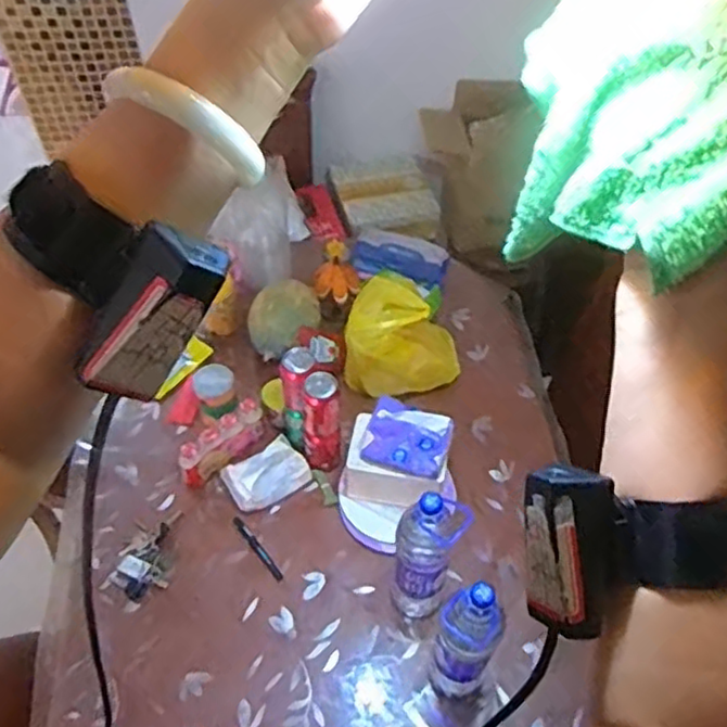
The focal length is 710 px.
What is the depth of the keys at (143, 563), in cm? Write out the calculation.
Endpoints: (176, 511), (131, 604)
Actual size ≈ 17.5 cm
Size in the image = √((176 - 131)² + (604 - 511)²) = 103 px
Depth = focal length × actual size / size in the image = 710 × 17.5 / 103 = 120.6 cm
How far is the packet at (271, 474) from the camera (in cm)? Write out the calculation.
Endpoints: (231, 497), (302, 455)
Actual size ≈ 15.0 cm
Size in the image = √((302 - 231)² + (497 - 455)²) = 82 px
Depth = focal length × actual size / size in the image = 710 × 15.0 / 82 = 129.9 cm
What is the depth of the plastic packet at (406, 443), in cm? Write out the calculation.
Endpoints: (365, 427), (448, 452)
Actual size ≈ 14.3 cm
Size in the image = √((448 - 365)² + (452 - 427)²) = 87 px
Depth = focal length × actual size / size in the image = 710 × 14.3 / 87 = 116.7 cm
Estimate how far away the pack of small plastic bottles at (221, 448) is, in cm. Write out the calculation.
Endpoints: (181, 475), (263, 410)
Actual size ≈ 19.2 cm
Size in the image = √((263 - 181)² + (475 - 410)²) = 105 px
Depth = focal length × actual size / size in the image = 710 × 19.2 / 105 = 129.8 cm
